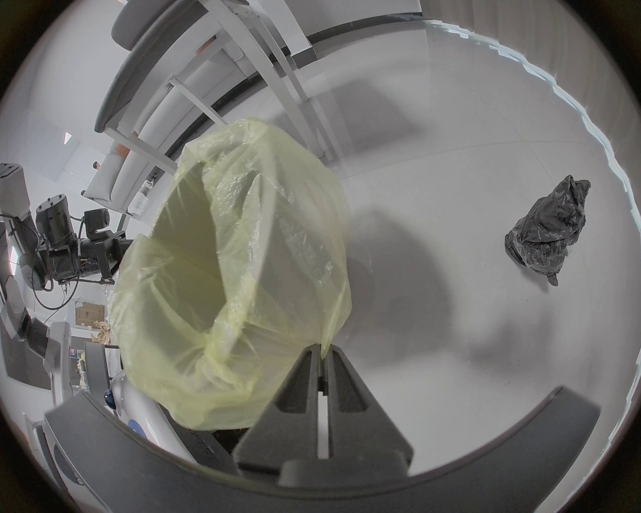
How much distance separates the camera from the point at (x=423, y=116) in centimetres? Reply in plain English.
Close to 31.7 cm.
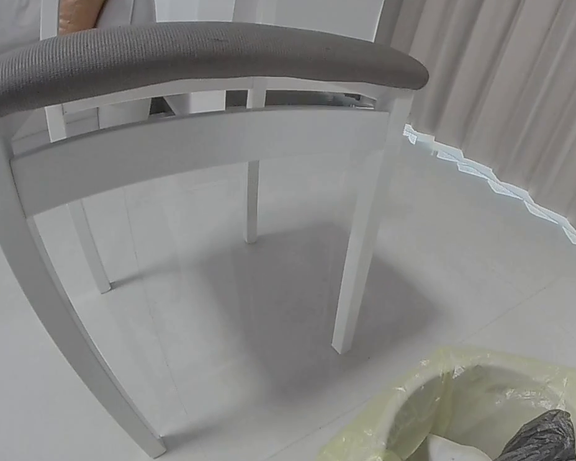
How much distance separates the camera from the point at (x=334, y=289) in centimetres? Reply in plain English.
Close to 67.1 cm.
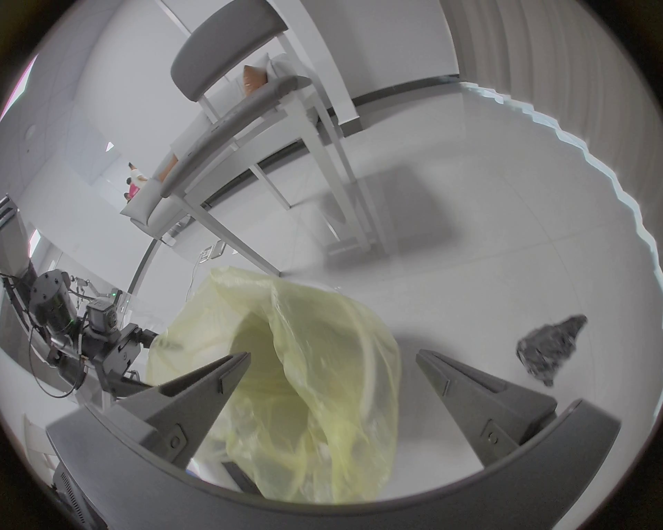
How much distance separates the camera from the point at (x=428, y=185) in centimetres? Reply in plain English.
Close to 53.6 cm.
